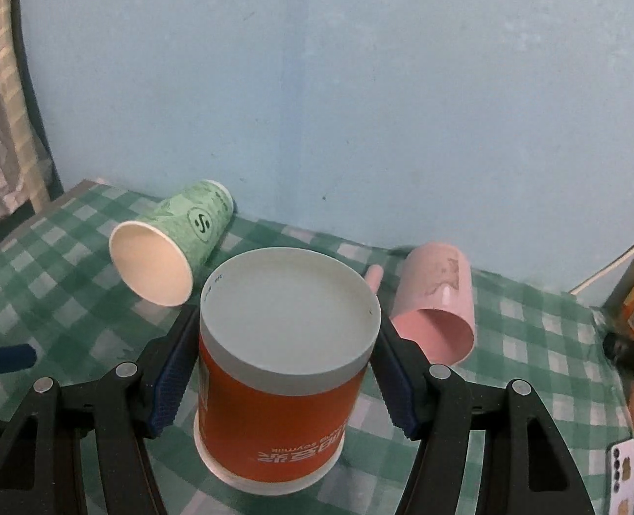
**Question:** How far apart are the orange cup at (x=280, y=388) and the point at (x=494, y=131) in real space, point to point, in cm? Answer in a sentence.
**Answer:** The direct distance between the orange cup at (x=280, y=388) and the point at (x=494, y=131) works out to 29.0 centimeters.

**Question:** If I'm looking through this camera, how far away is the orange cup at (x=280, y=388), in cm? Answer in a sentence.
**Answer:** The distance between the camera and the orange cup at (x=280, y=388) comes out to 8.0 centimeters.

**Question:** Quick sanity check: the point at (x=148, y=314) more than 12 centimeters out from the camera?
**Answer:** yep

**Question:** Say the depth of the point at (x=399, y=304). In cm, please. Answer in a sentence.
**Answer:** The point at (x=399, y=304) is at a depth of 22.4 centimeters.

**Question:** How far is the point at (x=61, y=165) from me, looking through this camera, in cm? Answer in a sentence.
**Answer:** The point at (x=61, y=165) lies at roughly 41.0 centimeters from the camera.

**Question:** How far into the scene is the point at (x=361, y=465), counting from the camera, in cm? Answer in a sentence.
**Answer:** From the viewpoint of this photo, the point at (x=361, y=465) is 17.3 centimeters away.

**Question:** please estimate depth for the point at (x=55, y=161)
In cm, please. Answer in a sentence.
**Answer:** The range from the camera to the point at (x=55, y=161) is 40.9 centimeters.

